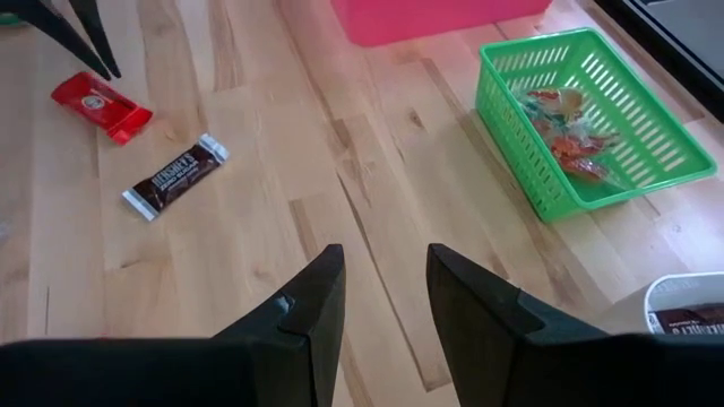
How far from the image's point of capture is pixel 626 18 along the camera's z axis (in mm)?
397

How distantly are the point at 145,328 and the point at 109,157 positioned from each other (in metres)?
0.143

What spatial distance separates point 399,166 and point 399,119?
0.050 metres

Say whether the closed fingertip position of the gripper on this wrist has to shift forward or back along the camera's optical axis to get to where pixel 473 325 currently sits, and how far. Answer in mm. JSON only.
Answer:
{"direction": "back", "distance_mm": 34}

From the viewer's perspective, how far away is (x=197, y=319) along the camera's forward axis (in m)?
0.236

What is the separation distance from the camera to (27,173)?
0.916 ft

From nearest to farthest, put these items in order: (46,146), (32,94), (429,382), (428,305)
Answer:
(429,382) < (428,305) < (46,146) < (32,94)

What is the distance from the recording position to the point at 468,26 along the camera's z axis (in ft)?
1.272

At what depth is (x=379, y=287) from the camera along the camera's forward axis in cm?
25.3

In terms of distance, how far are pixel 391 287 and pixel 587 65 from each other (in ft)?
0.845

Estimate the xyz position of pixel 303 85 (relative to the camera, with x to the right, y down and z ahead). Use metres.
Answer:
(-0.051, -0.106, 0.338)

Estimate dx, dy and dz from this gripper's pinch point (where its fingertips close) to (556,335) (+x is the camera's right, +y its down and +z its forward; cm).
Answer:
(2.0, 0.3, -5.1)

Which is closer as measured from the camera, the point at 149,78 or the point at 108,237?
the point at 108,237

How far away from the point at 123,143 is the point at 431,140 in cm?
25.3

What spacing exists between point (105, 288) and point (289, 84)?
0.217m

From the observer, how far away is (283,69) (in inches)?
13.61

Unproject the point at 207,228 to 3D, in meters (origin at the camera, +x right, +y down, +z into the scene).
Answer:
(-0.110, 0.020, 0.266)

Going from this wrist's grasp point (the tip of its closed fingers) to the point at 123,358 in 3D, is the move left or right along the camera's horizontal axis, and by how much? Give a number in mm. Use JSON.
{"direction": "left", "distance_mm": 33}

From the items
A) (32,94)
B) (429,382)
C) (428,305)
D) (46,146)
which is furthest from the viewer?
(32,94)

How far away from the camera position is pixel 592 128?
31.5cm

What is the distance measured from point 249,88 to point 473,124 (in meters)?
0.203

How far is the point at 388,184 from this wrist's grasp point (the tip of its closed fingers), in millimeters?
186

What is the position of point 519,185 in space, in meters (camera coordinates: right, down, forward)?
(0.129, -0.012, 0.298)

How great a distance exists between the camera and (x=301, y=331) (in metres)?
0.059

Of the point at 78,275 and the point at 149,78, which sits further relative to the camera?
the point at 149,78

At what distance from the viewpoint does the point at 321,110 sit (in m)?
0.325

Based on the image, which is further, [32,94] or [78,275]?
[32,94]
